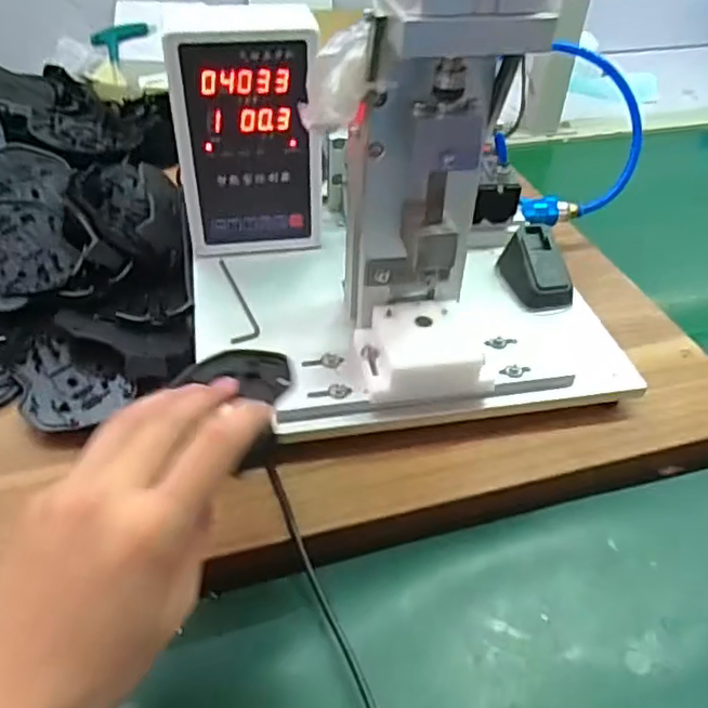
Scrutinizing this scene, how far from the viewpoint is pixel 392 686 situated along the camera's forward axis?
1.165 ft

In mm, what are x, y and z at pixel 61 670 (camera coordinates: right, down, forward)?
(-105, 114, 243)

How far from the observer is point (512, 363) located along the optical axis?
460 mm

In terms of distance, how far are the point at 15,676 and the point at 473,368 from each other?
291 mm

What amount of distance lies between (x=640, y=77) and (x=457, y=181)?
2.600 feet

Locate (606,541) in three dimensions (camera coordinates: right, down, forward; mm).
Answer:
(161, 119, 431)

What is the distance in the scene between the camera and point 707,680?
1.228 ft

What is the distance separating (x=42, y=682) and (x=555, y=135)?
34.52 inches

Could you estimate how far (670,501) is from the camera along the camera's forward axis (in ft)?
1.49

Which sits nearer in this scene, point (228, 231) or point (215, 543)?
point (215, 543)

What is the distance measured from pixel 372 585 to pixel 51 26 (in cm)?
113.6

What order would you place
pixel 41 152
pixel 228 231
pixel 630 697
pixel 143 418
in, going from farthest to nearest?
pixel 41 152, pixel 228 231, pixel 630 697, pixel 143 418

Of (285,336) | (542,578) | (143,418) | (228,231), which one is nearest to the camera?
(143,418)

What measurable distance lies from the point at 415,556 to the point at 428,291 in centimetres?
18.0

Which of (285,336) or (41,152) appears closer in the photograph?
(285,336)

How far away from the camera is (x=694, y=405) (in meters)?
0.49

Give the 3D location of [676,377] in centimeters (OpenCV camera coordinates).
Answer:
(24.2, 1.7, 50.8)

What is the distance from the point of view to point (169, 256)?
558 mm

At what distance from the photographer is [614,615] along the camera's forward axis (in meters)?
0.40

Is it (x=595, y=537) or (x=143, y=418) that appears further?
(x=595, y=537)

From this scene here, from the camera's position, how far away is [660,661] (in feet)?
1.24

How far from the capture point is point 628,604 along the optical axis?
401mm

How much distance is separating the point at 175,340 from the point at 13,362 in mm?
119
